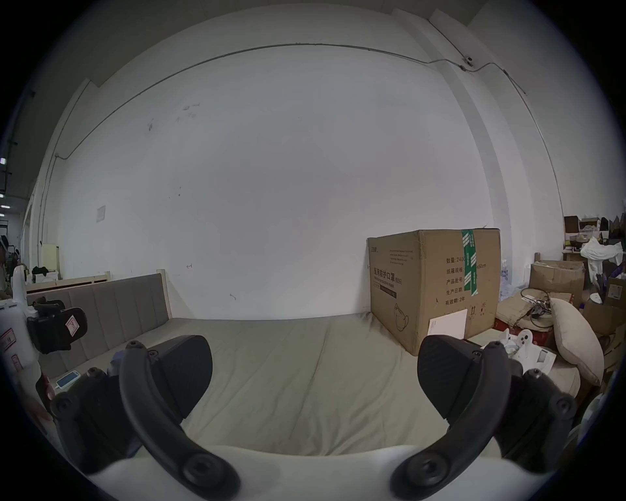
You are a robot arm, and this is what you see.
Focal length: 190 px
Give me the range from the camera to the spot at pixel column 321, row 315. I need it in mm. about 1187 mm
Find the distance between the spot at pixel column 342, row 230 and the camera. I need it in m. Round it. about 1.19 m
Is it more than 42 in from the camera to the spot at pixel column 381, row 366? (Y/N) N
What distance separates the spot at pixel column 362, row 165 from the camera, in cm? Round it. about 119 cm
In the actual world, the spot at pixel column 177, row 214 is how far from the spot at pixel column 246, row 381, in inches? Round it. about 49 in
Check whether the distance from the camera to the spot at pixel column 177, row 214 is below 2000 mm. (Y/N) Y
